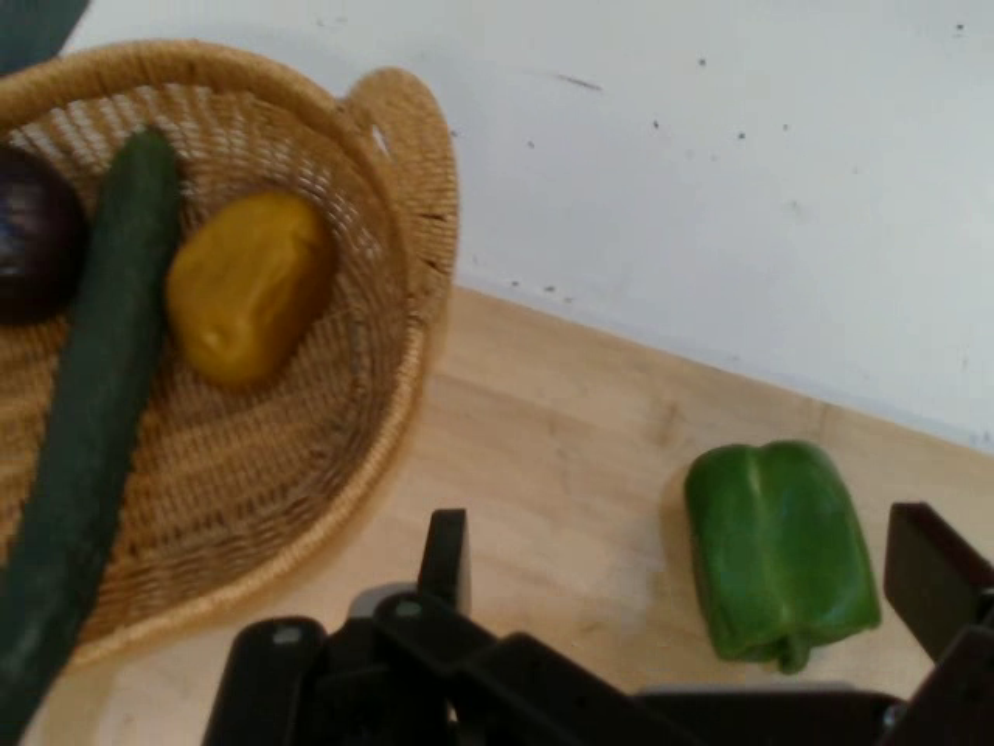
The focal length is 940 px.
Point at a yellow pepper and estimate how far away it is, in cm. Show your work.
Pixel: (249, 283)
Edges: (190, 364), (308, 200)
Apparent size = √((308 − 190)² + (364 − 200)²) = 202 px
Real size ≈ 8.9 cm
Depth = focal length × real size ÷ apparent size = 940 × 8.9 ÷ 202 = 41.4 cm
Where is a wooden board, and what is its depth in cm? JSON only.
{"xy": [544, 468], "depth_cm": 42.7}
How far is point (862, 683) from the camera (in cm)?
38.9
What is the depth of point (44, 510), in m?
0.362
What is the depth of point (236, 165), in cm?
46.8
